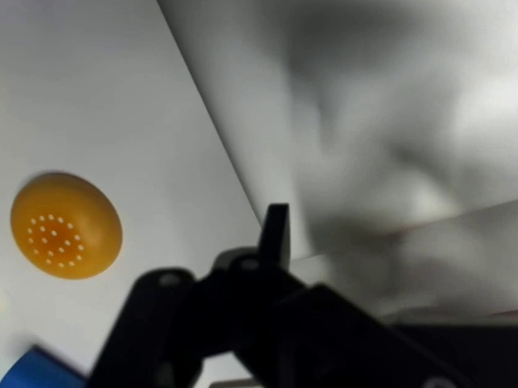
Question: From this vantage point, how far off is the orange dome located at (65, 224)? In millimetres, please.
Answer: ~261mm.

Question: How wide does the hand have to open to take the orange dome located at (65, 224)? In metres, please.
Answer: ~0.067m.

